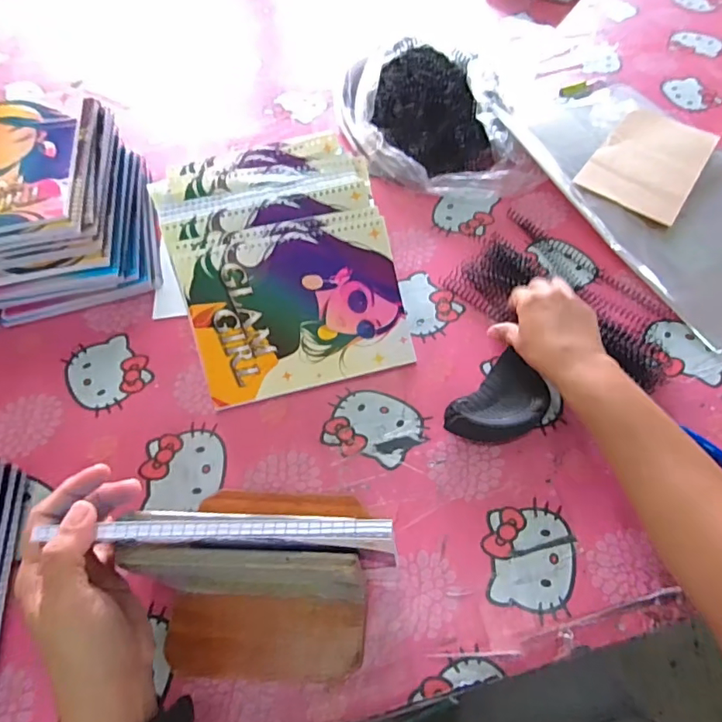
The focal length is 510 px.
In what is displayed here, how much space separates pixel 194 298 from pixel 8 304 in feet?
0.716

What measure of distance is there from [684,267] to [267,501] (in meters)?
0.500

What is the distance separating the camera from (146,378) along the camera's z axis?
0.526 metres

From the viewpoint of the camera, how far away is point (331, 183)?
0.514m

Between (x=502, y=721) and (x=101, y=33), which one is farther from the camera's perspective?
(x=101, y=33)

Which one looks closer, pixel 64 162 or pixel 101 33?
pixel 64 162

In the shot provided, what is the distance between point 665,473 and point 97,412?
494 millimetres

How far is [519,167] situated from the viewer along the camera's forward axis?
0.601m

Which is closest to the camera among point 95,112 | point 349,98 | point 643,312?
point 643,312

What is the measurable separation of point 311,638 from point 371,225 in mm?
363

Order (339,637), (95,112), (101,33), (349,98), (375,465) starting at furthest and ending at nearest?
(101,33), (349,98), (95,112), (375,465), (339,637)

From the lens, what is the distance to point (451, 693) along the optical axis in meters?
0.365

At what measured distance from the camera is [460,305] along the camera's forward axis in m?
0.536

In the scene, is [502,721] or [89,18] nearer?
[502,721]

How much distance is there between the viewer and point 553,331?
41.3 cm

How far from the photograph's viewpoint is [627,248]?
1.787 feet

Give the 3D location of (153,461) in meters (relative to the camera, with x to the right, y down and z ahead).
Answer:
(-0.185, 0.090, 0.480)

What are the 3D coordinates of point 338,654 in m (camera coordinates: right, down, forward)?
(-0.015, 0.217, 0.381)

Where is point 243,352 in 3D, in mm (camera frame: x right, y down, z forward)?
(-110, -8, 496)

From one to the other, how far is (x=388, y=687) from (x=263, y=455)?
0.212m

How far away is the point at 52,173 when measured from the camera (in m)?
0.516

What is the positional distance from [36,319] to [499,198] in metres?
0.535

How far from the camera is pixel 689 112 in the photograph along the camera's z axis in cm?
68.2
